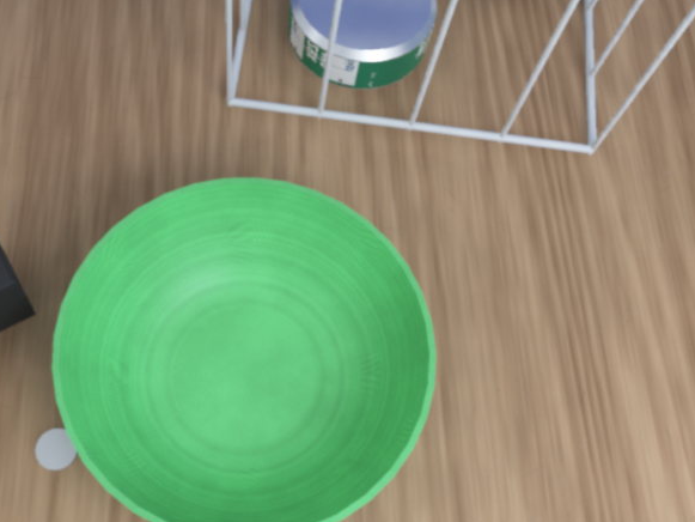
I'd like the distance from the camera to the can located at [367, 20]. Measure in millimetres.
482
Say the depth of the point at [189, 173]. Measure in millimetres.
469
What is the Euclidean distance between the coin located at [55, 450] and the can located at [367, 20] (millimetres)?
285
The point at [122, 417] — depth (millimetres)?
392
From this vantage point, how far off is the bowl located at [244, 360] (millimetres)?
426
